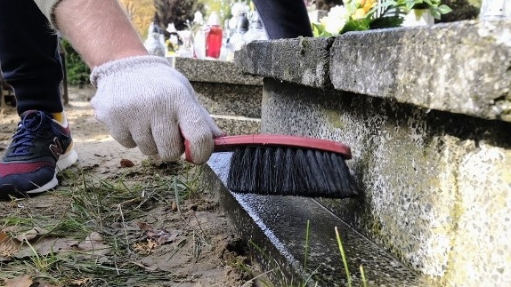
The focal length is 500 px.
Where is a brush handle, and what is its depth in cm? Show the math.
Pixel: (274, 142)
Opposite edges: (185, 142), (349, 147)
Size in the image = sqrt((349 - 185)^2 + (147 - 142)^2) = 164 px
Actual size: about 19.7 cm
Depth = focal length * actual size / size in the image = 500 * 19.7 / 164 = 60.1 cm
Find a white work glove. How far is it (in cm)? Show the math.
Pixel: (152, 108)
Opposite edges: (93, 69), (213, 149)
Size in the image = sqrt((213 - 93)^2 + (149 - 69)^2) = 144 px
Actual size: about 15.5 cm
Depth = focal length * actual size / size in the image = 500 * 15.5 / 144 = 53.8 cm
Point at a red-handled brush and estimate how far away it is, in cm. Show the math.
Pixel: (287, 164)
Opposite edges: (185, 152), (351, 175)
Size in the image = sqrt((351 - 185)^2 + (175 - 152)^2) = 168 px
Actual size: about 20.1 cm
Depth = focal length * actual size / size in the image = 500 * 20.1 / 168 = 59.8 cm
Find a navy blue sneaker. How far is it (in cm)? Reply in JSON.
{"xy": [32, 158], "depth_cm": 92.5}
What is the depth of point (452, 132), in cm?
46.3
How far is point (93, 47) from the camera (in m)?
0.550
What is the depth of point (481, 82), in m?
0.380
